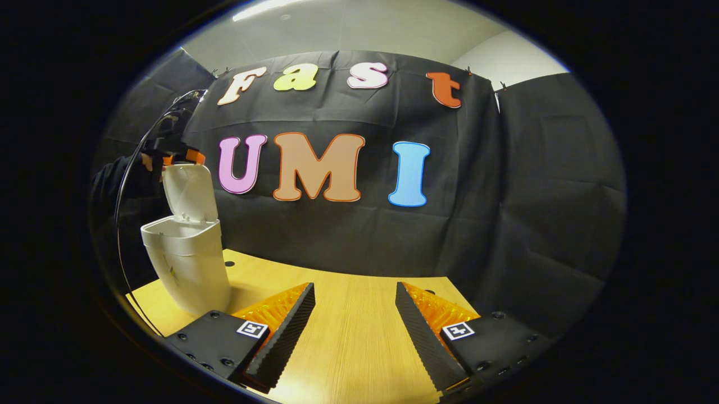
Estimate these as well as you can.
depth of the point at 344,82
Around 64.6 cm.
Compute the norm of the vector from the point at 405,165 to the point at 344,82.
I'd say 55.1 cm.
nearer the camera? the point at 223,184 or the point at 335,307
The nearer one is the point at 335,307.
Give the 3D distance separating the point at 223,184 and the point at 310,86.
Just about 67.2 cm.
Calculate the distance from the point at 369,86 to the point at 335,307.
They're about 102.1 cm apart.
